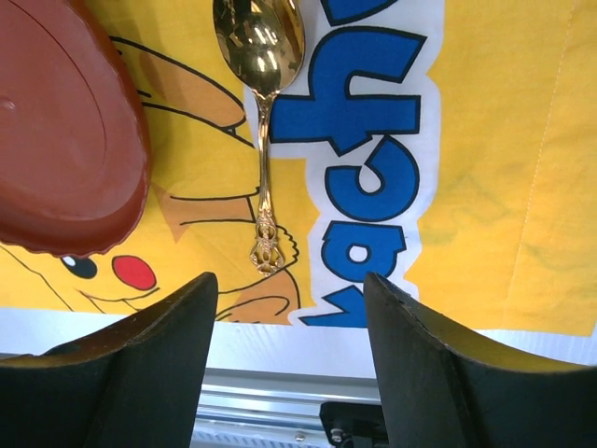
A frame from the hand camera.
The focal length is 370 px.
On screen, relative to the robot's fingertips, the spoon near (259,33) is higher.
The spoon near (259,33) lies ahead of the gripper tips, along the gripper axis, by 5.3 cm.
